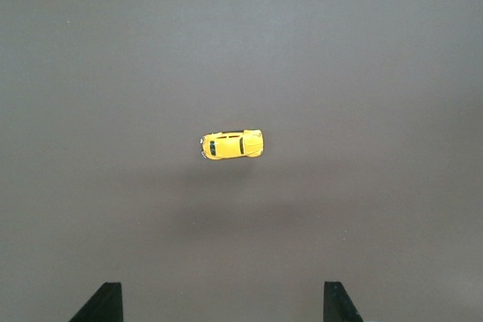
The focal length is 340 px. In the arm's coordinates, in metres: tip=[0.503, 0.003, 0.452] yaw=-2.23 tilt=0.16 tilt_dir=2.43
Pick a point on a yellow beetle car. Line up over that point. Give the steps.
Yellow beetle car: at (234, 144)
Going straight down, the gripper lands at: (241, 130)
Error right in the image ≈ -0.012 m
Error up in the image ≈ -0.018 m
Image right, in the arm's axes = (cos(yaw), sin(yaw)) = (cos(-2.23), sin(-2.23)) = (-0.612, -0.790)
Image up, in the arm's axes = (-sin(yaw), cos(yaw)) = (0.790, -0.612)
Move = error right × image right + error up × image up = -0.012 × (-0.612, -0.790) + (-0.018) × (0.790, -0.612) = (-0.007, 0.020) m
New position = tip + move = (0.503, 0.003) + (-0.007, 0.020) = (0.496, 0.023) m
Distance to move = √((-0.007)² + 0.020²) = 0.021 m
Lined up before the move (within 0.02 m)? 0.021 ≥ 0.02, so no
